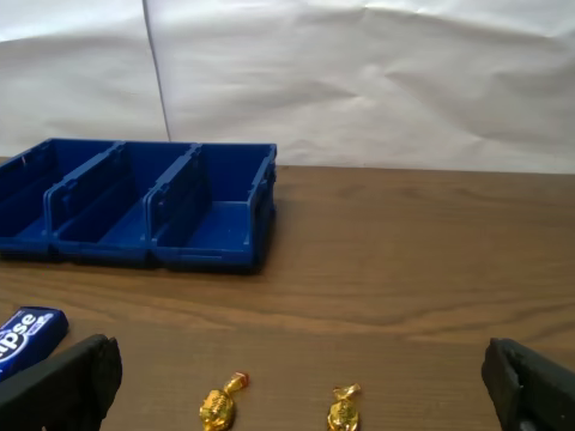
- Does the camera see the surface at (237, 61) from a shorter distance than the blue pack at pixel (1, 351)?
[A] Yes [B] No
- B
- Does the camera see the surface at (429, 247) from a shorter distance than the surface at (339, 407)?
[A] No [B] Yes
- A
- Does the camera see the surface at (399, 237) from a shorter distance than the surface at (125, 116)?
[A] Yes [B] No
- A
